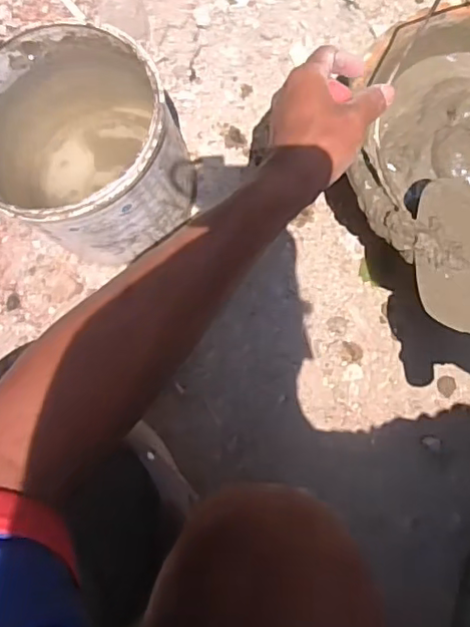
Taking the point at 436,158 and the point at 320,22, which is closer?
the point at 436,158

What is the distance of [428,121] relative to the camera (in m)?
0.531

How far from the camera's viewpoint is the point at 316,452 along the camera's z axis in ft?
2.062

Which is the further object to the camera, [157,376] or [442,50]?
[442,50]

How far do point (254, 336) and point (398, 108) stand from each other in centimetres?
26.9

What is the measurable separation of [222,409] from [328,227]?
225mm

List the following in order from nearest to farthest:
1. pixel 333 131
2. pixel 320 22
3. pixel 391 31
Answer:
pixel 333 131 → pixel 391 31 → pixel 320 22

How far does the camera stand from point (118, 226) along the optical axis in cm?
51.9

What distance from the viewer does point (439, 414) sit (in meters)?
0.630

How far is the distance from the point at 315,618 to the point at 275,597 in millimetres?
18

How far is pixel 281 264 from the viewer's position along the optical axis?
2.005ft

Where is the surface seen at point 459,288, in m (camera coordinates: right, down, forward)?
(0.180, -0.021, 0.466)

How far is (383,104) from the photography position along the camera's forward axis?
0.402 m

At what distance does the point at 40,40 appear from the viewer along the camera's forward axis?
49.8 centimetres

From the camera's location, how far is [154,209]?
540mm

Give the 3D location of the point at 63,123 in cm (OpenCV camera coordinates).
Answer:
(-18.3, -20.3, 60.5)

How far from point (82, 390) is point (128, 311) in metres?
0.045

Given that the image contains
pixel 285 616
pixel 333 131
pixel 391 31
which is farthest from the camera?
pixel 391 31

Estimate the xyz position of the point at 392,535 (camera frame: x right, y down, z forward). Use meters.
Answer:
(0.160, 0.220, 0.622)

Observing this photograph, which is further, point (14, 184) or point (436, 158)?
point (14, 184)

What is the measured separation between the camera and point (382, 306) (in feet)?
2.075

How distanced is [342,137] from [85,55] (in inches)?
13.70

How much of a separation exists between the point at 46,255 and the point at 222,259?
1.168ft
